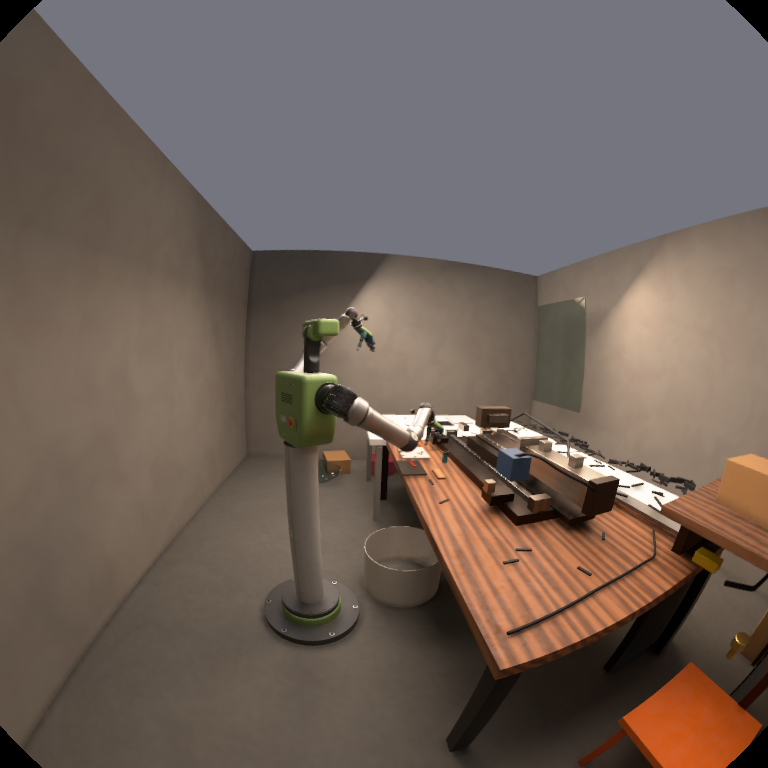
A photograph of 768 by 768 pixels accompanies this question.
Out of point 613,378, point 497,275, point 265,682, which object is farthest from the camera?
point 497,275

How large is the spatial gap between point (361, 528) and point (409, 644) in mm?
1230

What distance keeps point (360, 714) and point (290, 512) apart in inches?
38.96

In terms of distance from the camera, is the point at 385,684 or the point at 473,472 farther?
the point at 473,472

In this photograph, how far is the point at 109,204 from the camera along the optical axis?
0.97m

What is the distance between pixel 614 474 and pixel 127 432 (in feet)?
9.33

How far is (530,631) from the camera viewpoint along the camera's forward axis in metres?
0.55

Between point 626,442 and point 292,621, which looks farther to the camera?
point 626,442

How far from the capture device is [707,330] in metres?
1.49

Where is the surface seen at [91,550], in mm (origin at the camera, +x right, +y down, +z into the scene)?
(-1490, 848, 903)

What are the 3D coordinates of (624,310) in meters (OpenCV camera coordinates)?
(2.499, -0.764, 2.479)

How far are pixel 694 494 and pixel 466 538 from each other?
960mm

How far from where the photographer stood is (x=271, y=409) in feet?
12.62

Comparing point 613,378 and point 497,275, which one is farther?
point 497,275

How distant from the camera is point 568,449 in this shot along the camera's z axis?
4.510 feet

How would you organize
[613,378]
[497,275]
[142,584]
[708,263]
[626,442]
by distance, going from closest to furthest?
[142,584] < [708,263] < [626,442] < [613,378] < [497,275]

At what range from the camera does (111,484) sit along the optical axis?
118.7 cm

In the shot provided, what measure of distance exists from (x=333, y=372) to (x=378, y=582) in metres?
2.78

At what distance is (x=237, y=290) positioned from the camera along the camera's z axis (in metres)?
3.25

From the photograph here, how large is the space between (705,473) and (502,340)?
3137 mm

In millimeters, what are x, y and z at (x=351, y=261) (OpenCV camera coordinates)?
(-420, -1582, 3775)

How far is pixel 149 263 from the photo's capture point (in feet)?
4.88

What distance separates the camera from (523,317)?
13.581 ft
